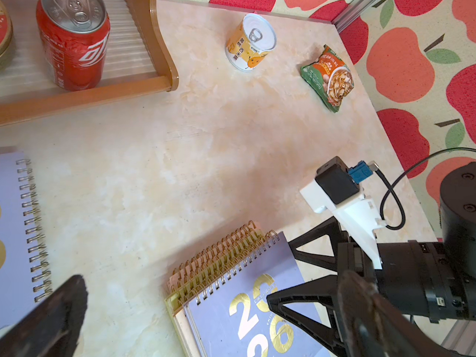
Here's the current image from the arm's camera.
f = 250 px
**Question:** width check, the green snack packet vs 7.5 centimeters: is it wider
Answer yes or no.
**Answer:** Yes

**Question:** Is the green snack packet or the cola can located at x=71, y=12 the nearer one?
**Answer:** The cola can

